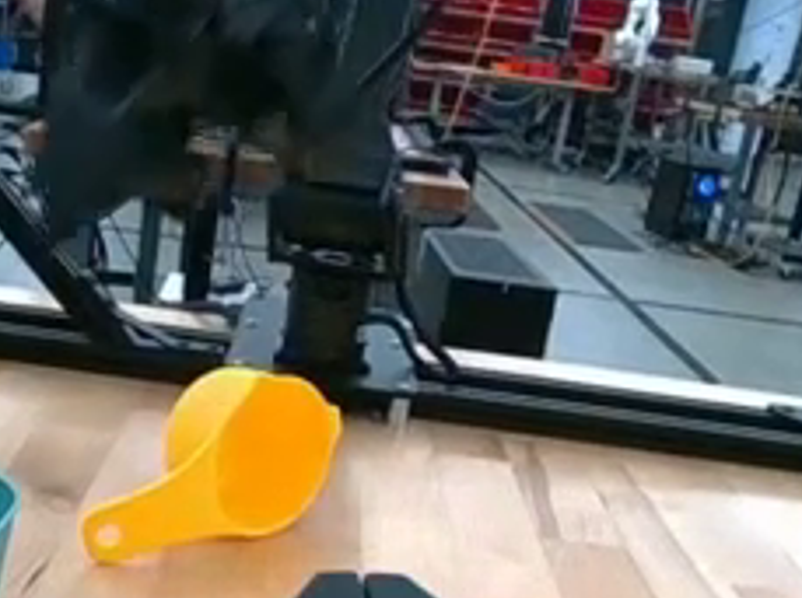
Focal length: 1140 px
How wide does the hand have to open to take the yellow cup at <243, 456>, in centimeters? Answer in a sentence. A gripper closing on the yellow cup at <243, 456> needs an opening of about 7.1 cm.
What would a ruler say the yellow cup at <243, 456> is, lengthwise, in centimeters? Answer in a sentence. The length of the yellow cup at <243, 456> is about 10.3 cm.
Give the depth of the yellow cup at <243, 456> relative to the camera. I need it in centimeters. Answer in a sentence. Looking through the camera, the yellow cup at <243, 456> is about 52.9 cm away.
